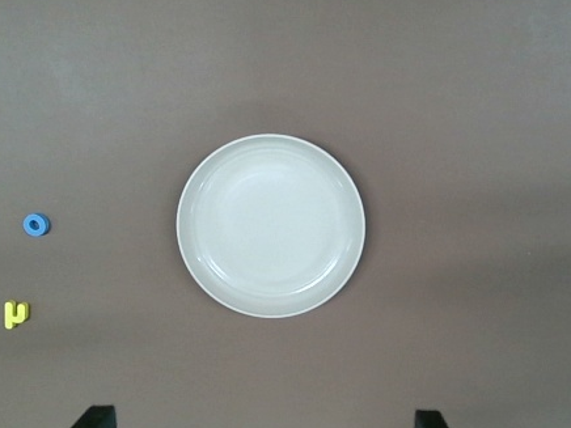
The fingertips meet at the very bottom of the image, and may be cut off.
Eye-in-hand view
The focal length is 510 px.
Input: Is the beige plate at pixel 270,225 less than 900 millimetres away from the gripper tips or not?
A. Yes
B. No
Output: A
